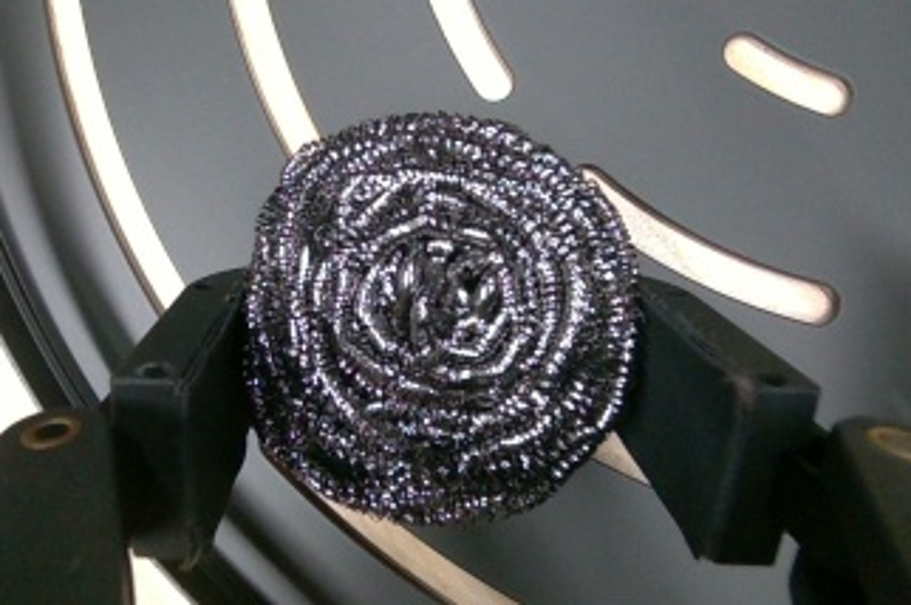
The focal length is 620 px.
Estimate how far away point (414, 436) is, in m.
0.067
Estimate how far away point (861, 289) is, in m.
0.116
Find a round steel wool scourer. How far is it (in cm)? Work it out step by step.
Location: (442, 298)
Opposite edges: (441, 114), (441, 521)
Size in the image = 521 − 114 = 407 px
Real size ≈ 4.7 cm
Depth = focal length × real size / size in the image = 620 × 4.7 / 407 = 7.2 cm
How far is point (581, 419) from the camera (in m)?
0.068
